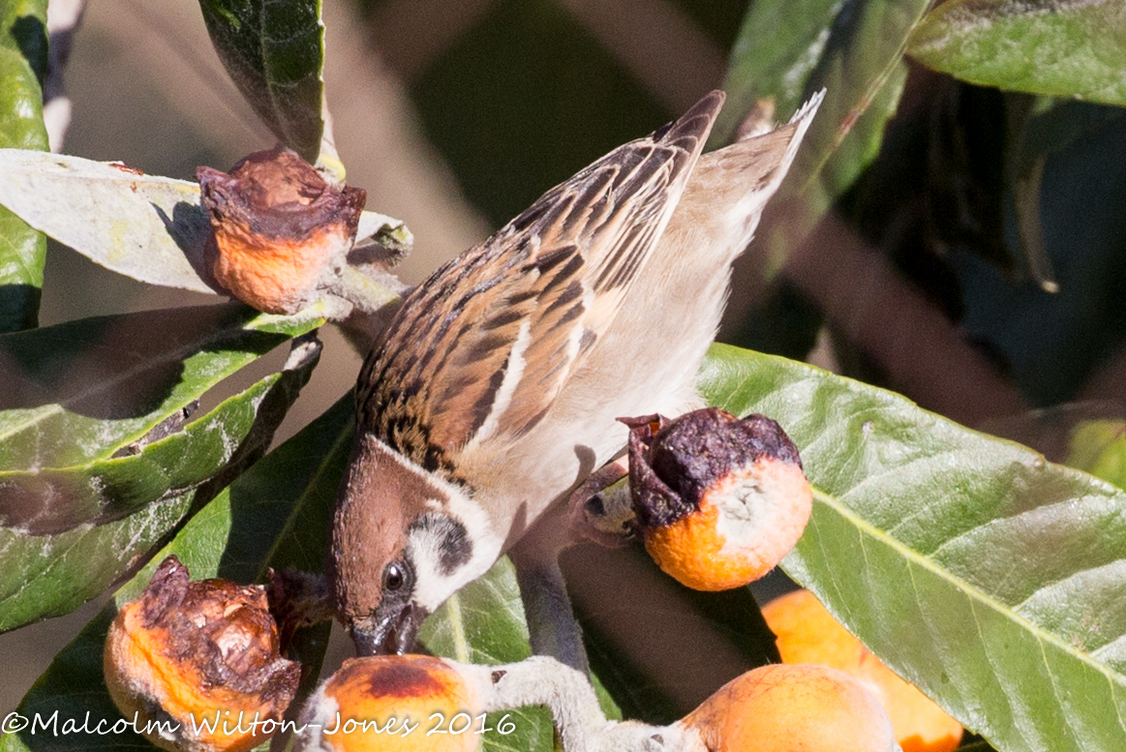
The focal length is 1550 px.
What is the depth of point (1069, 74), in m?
0.35
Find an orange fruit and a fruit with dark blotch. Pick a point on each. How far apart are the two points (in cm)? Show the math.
Orange fruit: at (736, 526), depth: about 26.5 cm
Fruit with dark blotch: at (717, 496), depth: about 26.4 cm
Gap across the image: about 0.6 cm
Depth gap = 26.5 - 26.4 = 0.1 cm
Total distance = sqrt(gap across the image^2 + depth gap^2) = sqrt(0.6^2 + 0.1^2) = 0.6 cm
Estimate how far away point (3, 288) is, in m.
0.36
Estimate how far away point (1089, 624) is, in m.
0.33
